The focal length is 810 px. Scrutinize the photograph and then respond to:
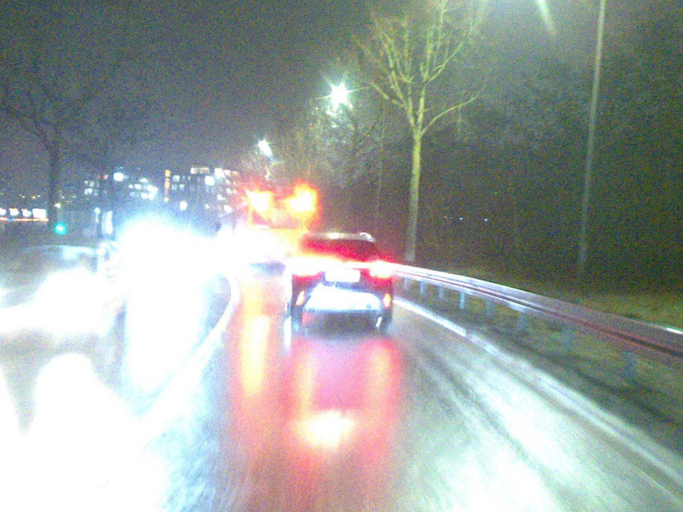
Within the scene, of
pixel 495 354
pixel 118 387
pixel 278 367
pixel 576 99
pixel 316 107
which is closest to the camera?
pixel 118 387

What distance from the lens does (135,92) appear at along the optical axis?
84.1 ft

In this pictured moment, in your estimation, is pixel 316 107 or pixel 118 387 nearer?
pixel 118 387

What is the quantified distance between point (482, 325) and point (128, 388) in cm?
637

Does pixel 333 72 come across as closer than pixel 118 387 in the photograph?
No

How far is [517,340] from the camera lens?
11.3m

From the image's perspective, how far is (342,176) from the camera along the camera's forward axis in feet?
122

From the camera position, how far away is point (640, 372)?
29.0 ft

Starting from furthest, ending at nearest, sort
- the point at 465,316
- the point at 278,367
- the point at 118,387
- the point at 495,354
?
1. the point at 465,316
2. the point at 495,354
3. the point at 278,367
4. the point at 118,387

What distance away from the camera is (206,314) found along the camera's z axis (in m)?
15.6

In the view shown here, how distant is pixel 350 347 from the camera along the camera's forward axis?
12.3 metres

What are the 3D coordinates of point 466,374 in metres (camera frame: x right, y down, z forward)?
(1.41, 1.28, 9.08)

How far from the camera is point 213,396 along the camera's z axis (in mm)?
7781

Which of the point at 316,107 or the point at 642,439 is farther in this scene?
the point at 316,107

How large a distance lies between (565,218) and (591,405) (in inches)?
1556

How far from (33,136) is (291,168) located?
2758 cm

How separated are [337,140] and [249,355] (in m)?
27.0

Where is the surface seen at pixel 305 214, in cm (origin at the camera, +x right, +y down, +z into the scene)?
(-148, -162, 3268)

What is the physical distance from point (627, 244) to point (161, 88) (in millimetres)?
18357

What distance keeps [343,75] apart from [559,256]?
21.6 meters

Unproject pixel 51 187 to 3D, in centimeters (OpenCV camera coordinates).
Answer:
(-829, -187, 2343)

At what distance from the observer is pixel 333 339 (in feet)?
40.1

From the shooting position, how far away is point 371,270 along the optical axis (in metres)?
12.4
